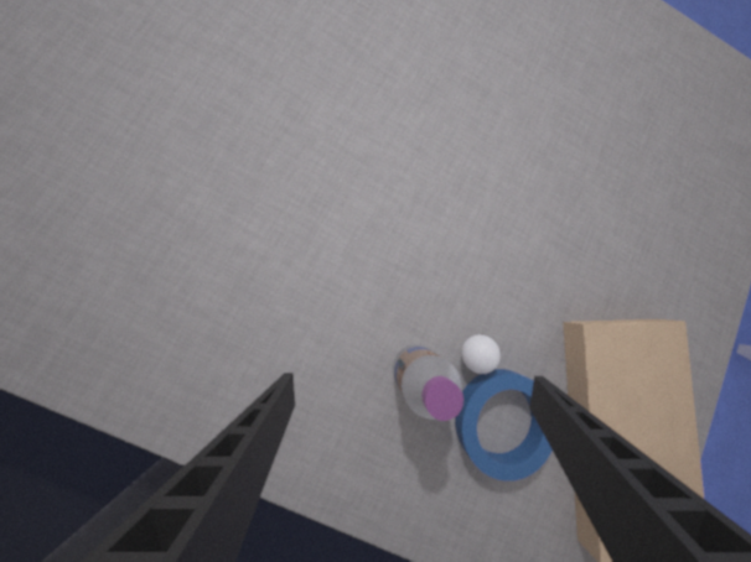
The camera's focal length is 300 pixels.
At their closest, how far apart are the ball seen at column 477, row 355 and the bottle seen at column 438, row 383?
2.4 cm
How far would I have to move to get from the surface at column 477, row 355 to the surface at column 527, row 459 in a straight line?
12.6 cm
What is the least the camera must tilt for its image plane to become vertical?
84 deg
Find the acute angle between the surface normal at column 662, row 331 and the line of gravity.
0 deg
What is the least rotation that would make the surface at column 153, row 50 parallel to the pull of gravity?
90 deg
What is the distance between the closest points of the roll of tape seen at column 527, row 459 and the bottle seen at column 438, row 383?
3.4 cm
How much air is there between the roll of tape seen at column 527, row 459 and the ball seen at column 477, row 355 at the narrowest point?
0.7 cm
